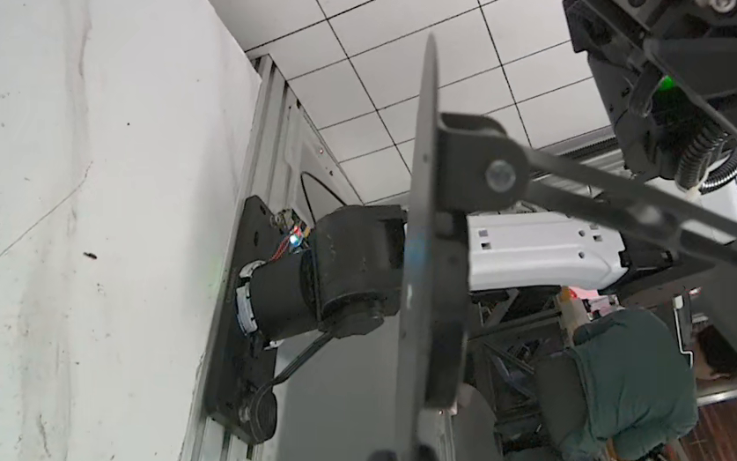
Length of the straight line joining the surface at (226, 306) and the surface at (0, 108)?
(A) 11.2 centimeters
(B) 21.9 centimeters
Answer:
(B) 21.9 centimeters
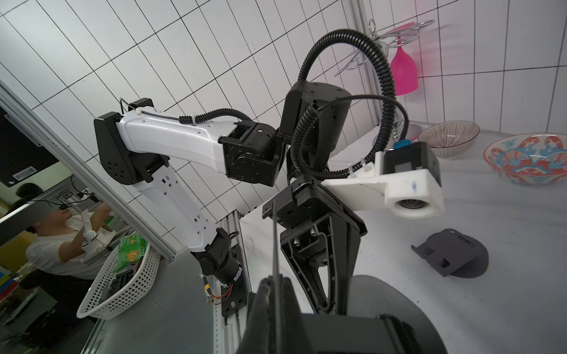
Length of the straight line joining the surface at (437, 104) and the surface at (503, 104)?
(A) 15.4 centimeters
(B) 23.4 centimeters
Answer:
(A) 15.4 centimeters
